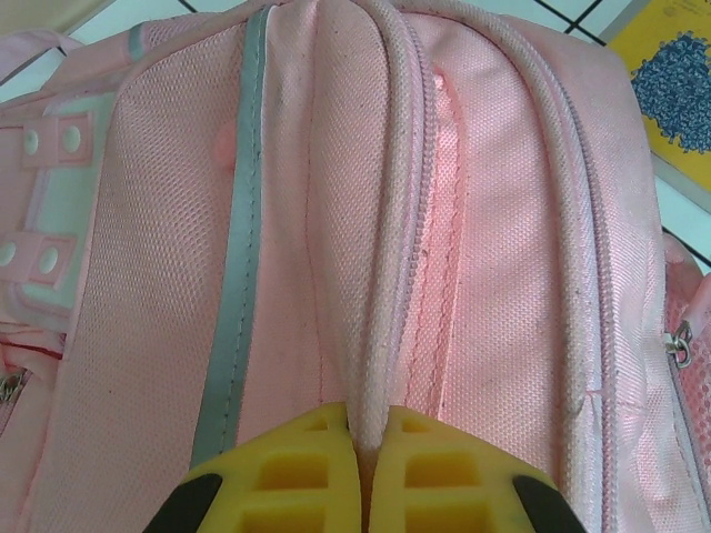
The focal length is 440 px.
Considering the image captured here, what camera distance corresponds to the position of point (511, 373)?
10.0cm

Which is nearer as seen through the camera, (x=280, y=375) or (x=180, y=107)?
(x=280, y=375)

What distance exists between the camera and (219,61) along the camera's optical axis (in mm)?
127

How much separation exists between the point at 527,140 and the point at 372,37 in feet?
0.156

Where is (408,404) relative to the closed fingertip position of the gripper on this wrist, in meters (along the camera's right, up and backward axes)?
(0.011, 0.004, -0.003)

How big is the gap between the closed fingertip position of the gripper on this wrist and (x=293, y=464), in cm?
2.5

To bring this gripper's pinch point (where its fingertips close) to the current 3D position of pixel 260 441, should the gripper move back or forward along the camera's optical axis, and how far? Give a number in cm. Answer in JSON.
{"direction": "back", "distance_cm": 2.0}

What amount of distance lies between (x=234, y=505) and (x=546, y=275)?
0.084m

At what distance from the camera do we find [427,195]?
3.83 inches

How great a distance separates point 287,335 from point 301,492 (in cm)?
5.2

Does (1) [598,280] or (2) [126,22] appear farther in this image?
(2) [126,22]

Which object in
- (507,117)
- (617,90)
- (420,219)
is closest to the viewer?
(420,219)

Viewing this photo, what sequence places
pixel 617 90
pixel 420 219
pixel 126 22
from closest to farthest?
pixel 420 219, pixel 617 90, pixel 126 22

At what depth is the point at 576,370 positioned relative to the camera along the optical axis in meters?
0.098

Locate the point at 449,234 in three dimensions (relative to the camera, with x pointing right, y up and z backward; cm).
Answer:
(2.3, 0.8, -10.7)

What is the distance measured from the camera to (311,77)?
111 mm

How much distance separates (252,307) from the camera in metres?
0.113

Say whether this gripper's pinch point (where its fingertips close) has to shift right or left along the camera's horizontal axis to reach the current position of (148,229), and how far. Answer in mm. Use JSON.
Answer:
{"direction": "left", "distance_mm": 61}

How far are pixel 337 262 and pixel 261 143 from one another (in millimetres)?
44

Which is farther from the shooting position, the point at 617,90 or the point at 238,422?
the point at 617,90

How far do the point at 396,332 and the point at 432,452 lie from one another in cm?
2.3

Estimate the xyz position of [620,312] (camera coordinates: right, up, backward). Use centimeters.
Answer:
(6.7, -1.1, -10.9)

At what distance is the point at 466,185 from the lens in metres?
0.111

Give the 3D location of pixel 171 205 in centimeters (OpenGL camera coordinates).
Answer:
(-5.2, 1.8, -12.5)

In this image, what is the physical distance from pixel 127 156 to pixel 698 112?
1.204ft

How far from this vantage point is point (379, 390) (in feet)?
0.270

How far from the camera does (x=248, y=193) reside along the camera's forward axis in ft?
0.380
